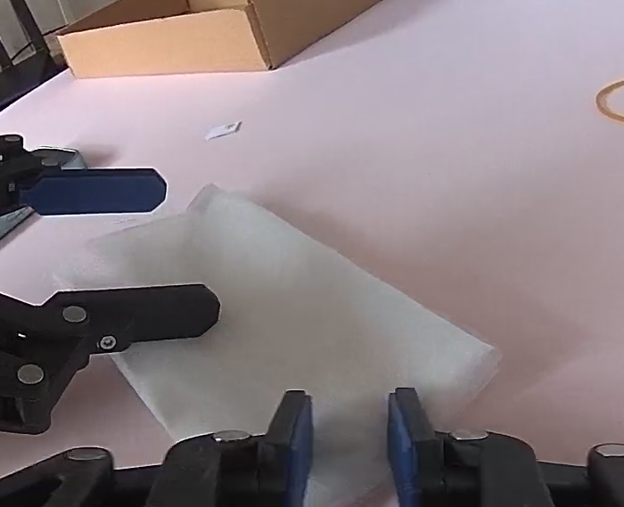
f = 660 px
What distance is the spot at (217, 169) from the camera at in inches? It's about 13.1 inches away.
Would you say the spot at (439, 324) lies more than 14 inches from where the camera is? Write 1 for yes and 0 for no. 0
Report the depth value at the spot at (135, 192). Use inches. It's roughly 10.5 inches from the lens.
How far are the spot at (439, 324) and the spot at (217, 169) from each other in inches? About 7.4 inches apart.
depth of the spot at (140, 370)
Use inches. Close to 8.1 inches.
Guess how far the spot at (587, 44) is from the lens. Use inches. 12.9 inches or so.
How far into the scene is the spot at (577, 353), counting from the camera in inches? It's roughly 6.7 inches from the lens.
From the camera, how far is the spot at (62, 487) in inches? The spot at (62, 487) sits about 3.1 inches away.
